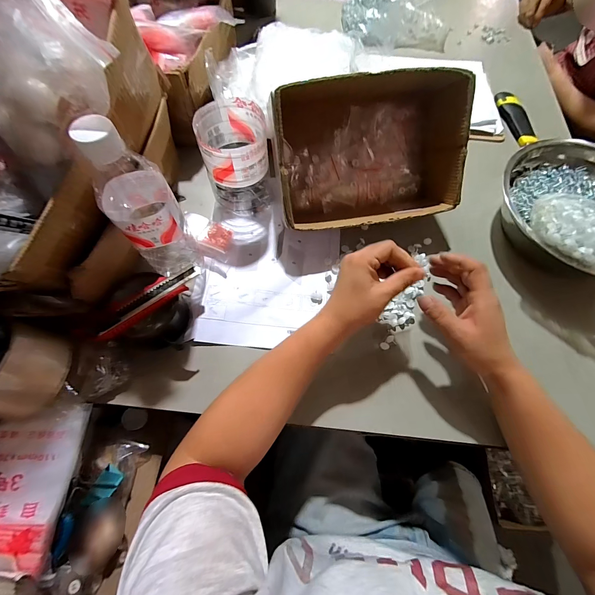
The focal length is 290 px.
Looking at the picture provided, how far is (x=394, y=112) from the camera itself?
0.422 meters

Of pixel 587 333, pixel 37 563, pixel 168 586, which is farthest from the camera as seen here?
pixel 587 333

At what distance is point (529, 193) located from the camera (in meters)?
0.462

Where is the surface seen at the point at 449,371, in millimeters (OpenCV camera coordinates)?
(199, 97, 378)

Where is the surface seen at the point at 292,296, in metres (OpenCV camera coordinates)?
(-0.007, -0.001, 0.413)

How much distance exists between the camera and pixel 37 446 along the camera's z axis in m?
0.290

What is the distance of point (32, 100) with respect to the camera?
22.1 cm

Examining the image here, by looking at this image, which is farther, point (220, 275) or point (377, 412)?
point (220, 275)

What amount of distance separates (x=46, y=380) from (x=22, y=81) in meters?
0.257

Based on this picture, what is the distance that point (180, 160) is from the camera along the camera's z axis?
0.502m

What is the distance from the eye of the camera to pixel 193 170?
0.525m

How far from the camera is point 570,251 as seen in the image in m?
0.368

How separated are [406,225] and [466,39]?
0.638 meters

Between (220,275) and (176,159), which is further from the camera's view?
(176,159)

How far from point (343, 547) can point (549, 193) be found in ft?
1.952

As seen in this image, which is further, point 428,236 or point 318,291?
point 428,236

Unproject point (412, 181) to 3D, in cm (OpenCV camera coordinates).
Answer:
(18.5, -18.6, 46.3)

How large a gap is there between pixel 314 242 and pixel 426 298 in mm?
197

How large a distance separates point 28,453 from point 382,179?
1.820 feet

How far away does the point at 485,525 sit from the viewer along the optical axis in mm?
586

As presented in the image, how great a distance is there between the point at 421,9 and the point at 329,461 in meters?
1.078

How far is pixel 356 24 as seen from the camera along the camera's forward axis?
685mm

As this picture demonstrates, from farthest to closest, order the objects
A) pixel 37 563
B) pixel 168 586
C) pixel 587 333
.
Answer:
pixel 587 333 → pixel 37 563 → pixel 168 586
